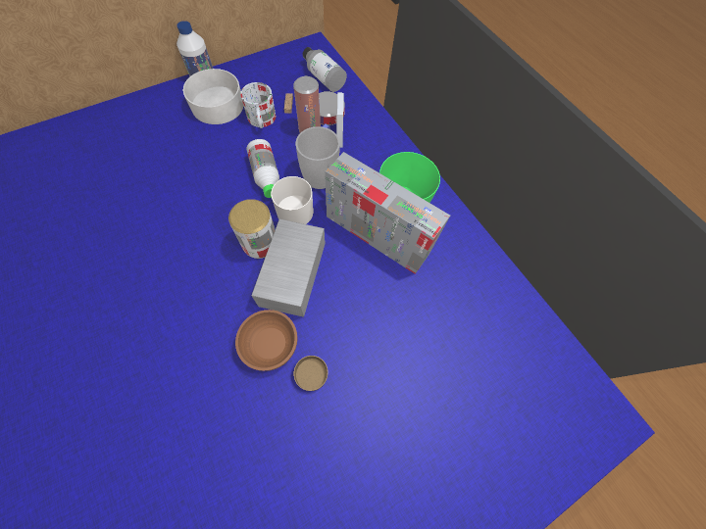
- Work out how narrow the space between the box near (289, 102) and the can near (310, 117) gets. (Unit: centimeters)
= 4.8
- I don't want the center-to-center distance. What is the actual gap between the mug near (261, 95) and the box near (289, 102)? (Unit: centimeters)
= 2.3
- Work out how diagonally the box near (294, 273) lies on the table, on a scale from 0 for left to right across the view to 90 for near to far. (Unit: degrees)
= 78
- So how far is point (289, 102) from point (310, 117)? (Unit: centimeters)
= 13.2
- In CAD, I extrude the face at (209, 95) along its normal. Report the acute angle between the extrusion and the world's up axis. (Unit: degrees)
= 0
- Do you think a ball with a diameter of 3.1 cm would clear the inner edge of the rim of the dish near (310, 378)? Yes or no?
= yes
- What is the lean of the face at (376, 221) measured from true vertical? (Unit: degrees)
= 0
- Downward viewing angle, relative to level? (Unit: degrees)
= 65
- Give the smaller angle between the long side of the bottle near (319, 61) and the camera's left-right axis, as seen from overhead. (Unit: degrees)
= 51
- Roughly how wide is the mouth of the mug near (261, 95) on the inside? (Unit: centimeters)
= 6.5
